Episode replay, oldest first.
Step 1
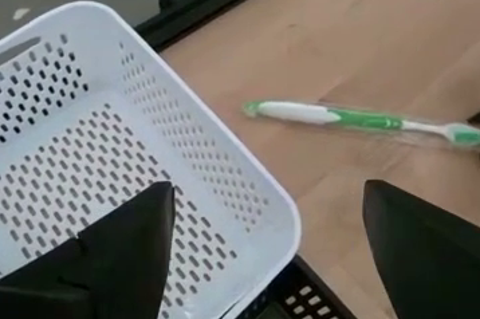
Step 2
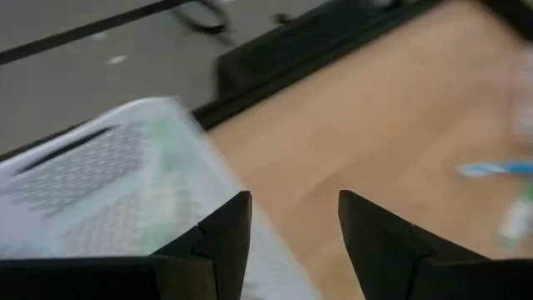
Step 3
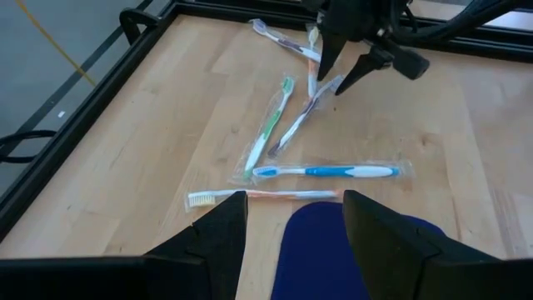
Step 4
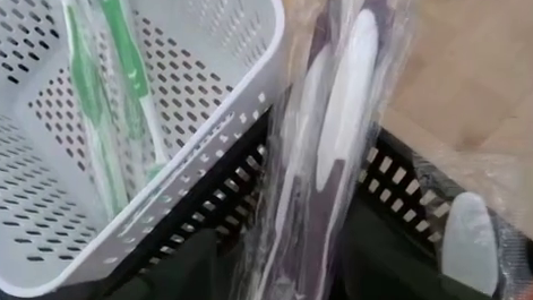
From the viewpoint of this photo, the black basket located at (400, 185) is 0.155 m away.
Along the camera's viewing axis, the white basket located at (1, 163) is 0.197 m out.
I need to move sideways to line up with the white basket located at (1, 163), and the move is 0.141 m to the left.
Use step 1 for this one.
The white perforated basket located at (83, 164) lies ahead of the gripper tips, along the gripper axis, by 0.173 m.
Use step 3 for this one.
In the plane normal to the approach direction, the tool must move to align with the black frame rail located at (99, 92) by 0.261 m to the left and 0.005 m up.
